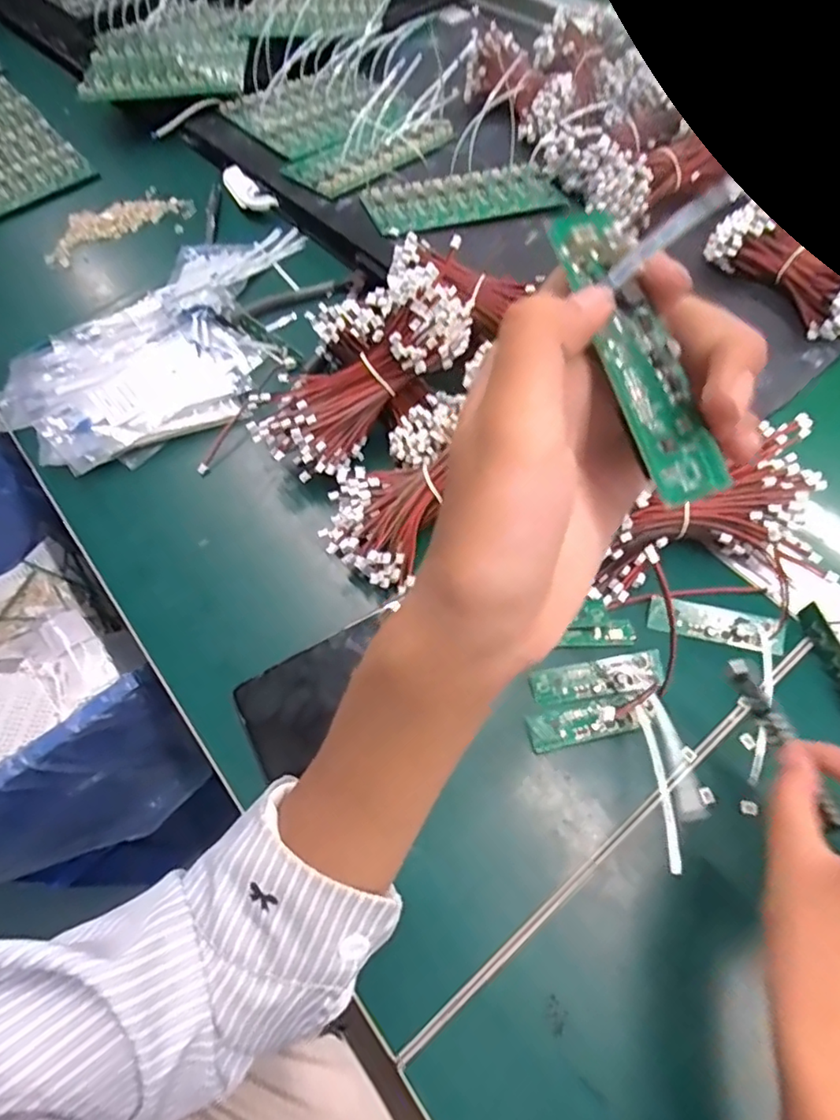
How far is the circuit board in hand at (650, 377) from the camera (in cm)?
15.4
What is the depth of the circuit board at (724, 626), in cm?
38.4
